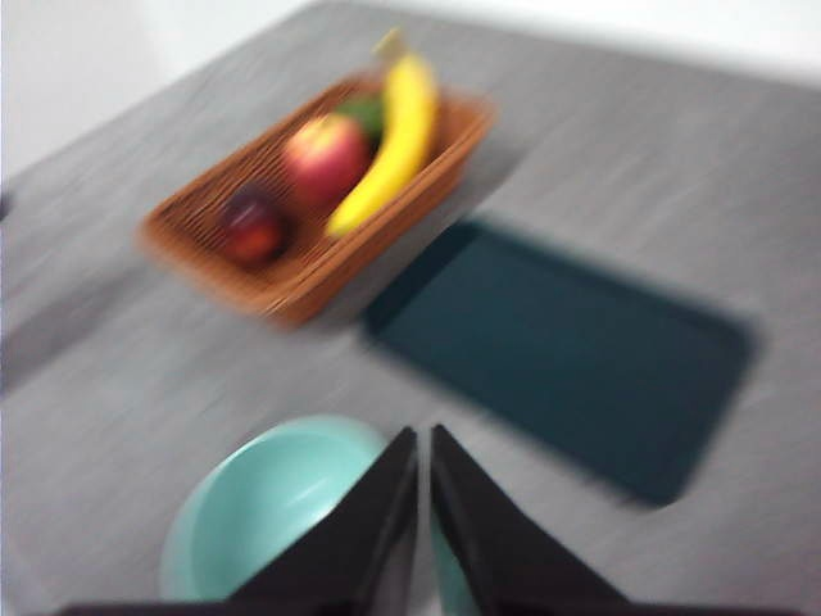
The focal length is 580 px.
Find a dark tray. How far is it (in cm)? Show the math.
Location: (565, 348)
Edge pixels: (422, 254), (715, 430)
Span in pixels = √((715 − 422)² + (430 − 254)²) = 342 px
True span ≈ 26.3 cm
Depth = focal length × true span ÷ span in pixels = 580 × 26.3 ÷ 342 = 44.6 cm
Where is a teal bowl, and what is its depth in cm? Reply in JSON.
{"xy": [258, 515], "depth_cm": 36.4}
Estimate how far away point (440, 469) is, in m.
0.100
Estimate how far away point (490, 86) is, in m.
0.695
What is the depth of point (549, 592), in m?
0.067
